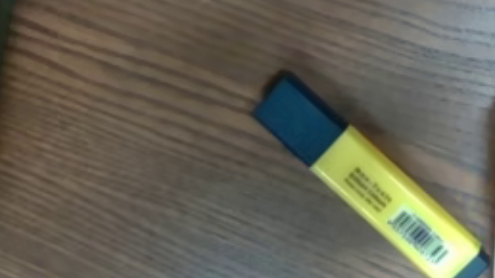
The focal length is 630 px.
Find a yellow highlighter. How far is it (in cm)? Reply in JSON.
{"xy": [298, 117], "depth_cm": 25.1}
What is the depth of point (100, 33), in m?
0.27
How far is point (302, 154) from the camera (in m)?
0.25
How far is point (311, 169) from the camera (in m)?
0.26
